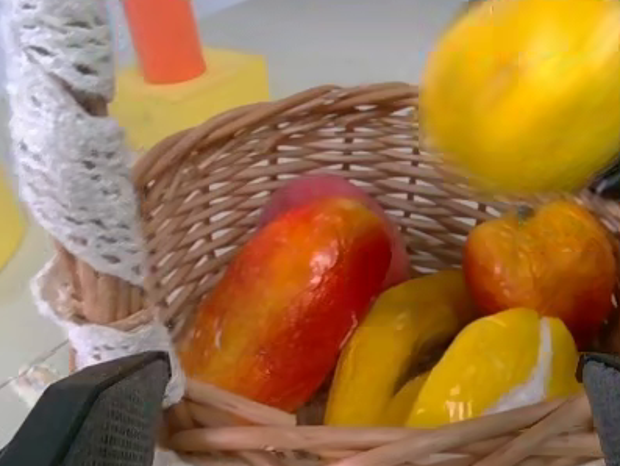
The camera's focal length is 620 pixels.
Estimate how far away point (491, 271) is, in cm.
22.9
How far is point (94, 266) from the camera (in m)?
0.109
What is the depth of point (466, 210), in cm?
27.7
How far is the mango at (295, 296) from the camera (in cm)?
22.5
